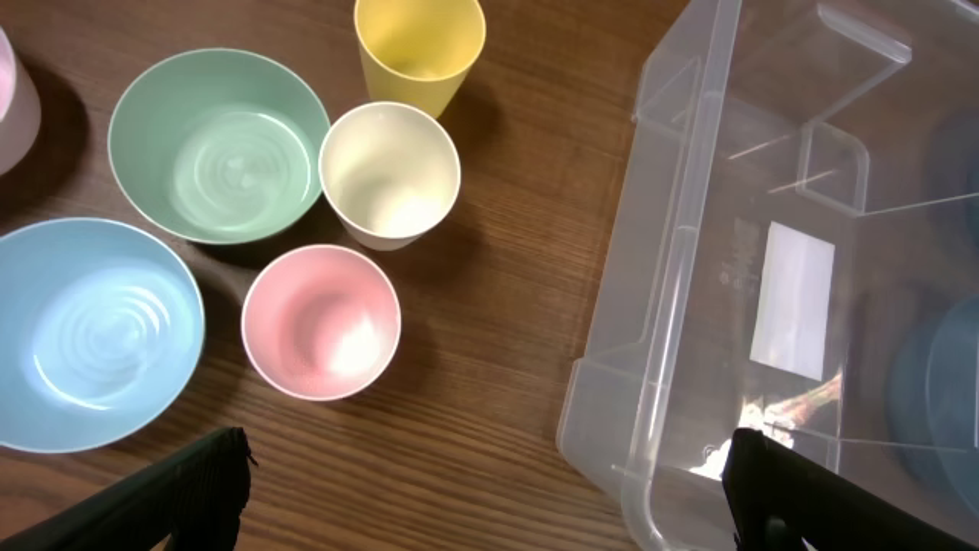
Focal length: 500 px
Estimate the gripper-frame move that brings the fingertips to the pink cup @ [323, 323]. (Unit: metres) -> Left: 0.108m, down: 0.096m and forward: 0.203m
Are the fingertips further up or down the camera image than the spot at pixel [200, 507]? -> Up
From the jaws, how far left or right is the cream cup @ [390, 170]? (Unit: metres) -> Left: 0.068m
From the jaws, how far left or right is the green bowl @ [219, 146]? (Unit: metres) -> Left: 0.180m
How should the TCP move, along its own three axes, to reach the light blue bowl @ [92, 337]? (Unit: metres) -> Left: 0.235m, down: 0.088m and forward: 0.174m
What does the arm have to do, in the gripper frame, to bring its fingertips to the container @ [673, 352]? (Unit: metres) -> Right: 0.087m, down: 0.063m and forward: 0.124m
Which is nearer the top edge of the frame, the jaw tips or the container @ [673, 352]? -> The container @ [673, 352]
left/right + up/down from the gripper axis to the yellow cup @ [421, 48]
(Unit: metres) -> Left: 0.050m and up: 0.063m
